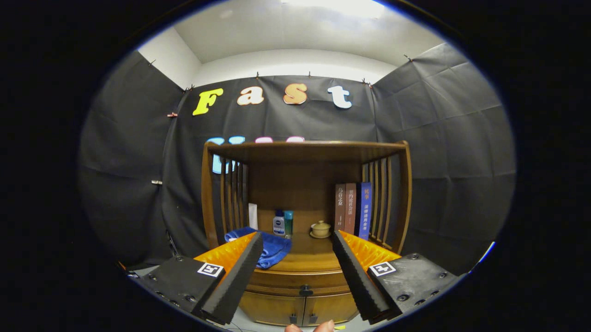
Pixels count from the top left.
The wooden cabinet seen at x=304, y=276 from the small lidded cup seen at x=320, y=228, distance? Roughly 10.7 inches.
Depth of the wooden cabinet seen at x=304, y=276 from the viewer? Around 11.7 inches.
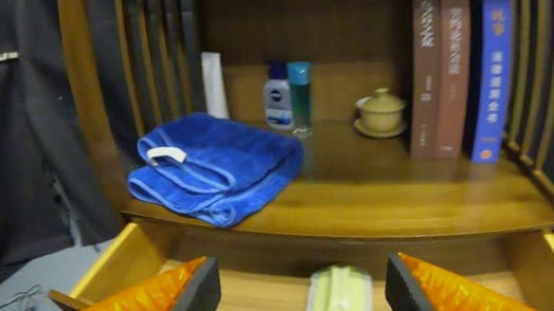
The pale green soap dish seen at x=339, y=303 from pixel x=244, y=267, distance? Roughly 5.9 inches.
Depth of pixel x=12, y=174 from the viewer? Around 42.5 inches.
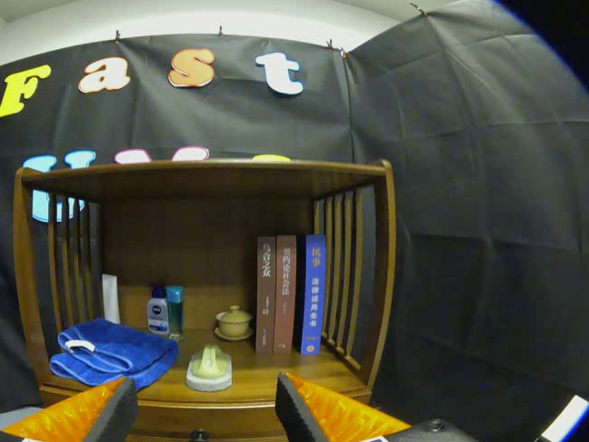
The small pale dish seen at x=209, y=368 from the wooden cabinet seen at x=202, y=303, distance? Roughly 11.8 inches.
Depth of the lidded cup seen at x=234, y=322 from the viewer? Around 23.1 inches.
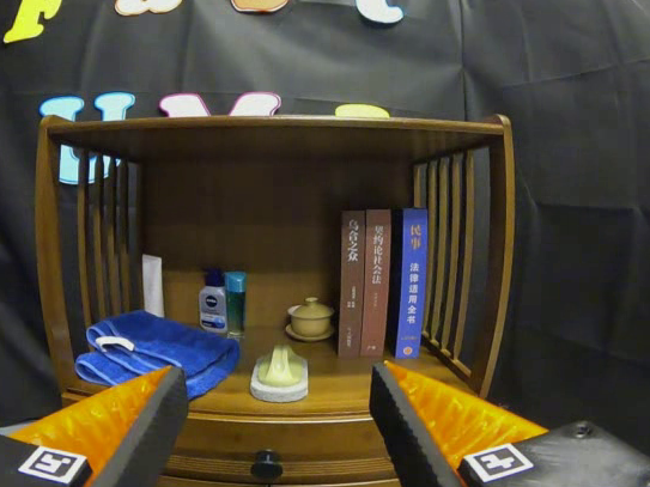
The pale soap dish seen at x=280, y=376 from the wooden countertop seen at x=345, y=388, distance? Roughly 3.8 inches.
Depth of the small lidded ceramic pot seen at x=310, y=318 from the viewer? Around 25.8 inches.
